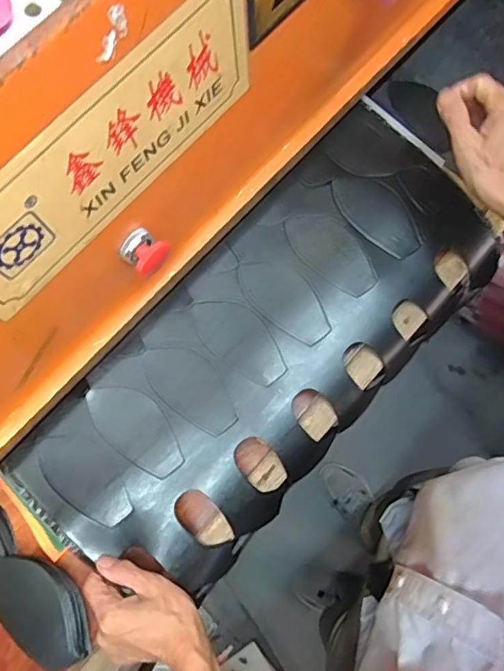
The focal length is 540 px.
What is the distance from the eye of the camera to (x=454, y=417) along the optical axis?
1483 mm

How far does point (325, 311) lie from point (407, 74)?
36.5 centimetres

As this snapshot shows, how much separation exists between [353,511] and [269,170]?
1.026 m

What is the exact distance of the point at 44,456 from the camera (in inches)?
22.02

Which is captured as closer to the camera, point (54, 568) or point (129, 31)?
point (129, 31)

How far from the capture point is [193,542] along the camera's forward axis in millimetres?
548

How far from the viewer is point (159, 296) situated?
22.33 inches

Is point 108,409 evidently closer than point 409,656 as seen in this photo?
No

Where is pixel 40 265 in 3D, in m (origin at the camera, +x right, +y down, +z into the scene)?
(-0.153, -0.050, 0.393)

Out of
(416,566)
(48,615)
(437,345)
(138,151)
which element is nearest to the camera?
(138,151)

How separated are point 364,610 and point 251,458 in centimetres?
30.1

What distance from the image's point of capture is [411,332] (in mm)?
600

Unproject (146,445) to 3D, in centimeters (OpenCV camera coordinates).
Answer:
(-11.1, 11.6, 56.3)

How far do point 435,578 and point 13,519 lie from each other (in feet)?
1.493

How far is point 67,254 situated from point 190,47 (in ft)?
0.558

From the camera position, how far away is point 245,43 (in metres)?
0.400

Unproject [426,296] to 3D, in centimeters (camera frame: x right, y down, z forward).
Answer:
(20.0, -4.4, 60.8)

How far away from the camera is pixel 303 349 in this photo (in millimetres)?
583

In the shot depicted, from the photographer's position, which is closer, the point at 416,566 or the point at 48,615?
the point at 416,566

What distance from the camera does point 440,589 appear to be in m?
0.381

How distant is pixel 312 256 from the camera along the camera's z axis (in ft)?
1.999

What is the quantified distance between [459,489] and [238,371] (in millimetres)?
247

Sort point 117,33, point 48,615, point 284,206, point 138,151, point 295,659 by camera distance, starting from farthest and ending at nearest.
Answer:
point 295,659, point 284,206, point 48,615, point 138,151, point 117,33
